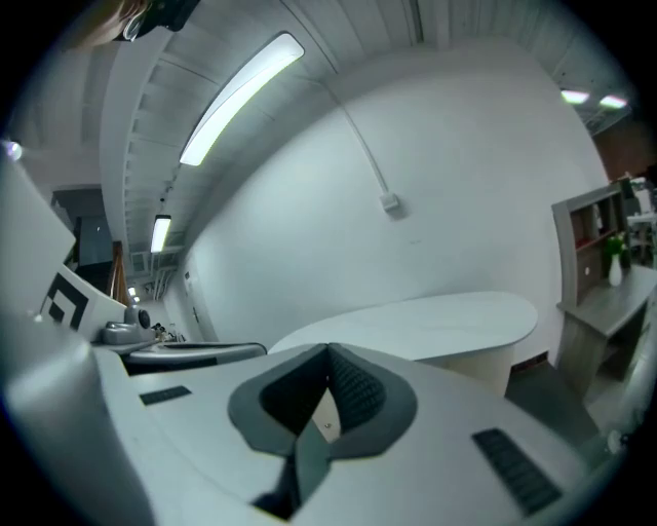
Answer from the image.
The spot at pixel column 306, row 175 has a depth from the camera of 0.996 meters.
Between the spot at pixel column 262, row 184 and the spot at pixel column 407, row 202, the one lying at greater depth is the spot at pixel column 262, row 184.
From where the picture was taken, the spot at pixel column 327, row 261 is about 1.024 meters away.
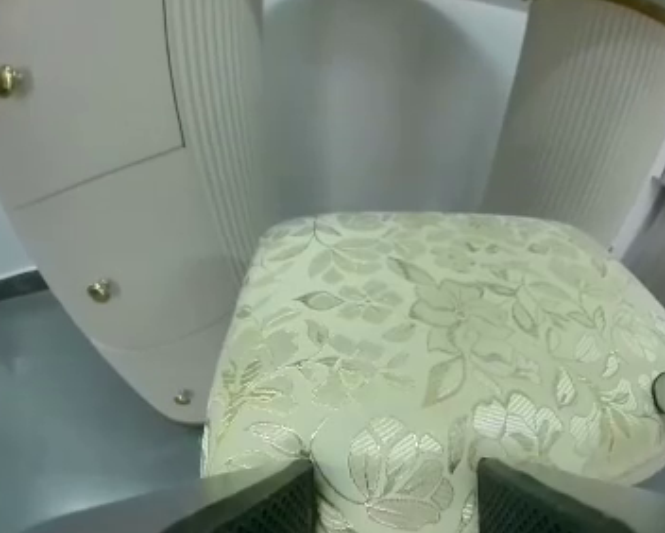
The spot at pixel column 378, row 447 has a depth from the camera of 0.083 meters.
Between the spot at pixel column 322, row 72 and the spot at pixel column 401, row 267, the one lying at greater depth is the spot at pixel column 322, row 72.
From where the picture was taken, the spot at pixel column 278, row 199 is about 0.809 meters away.
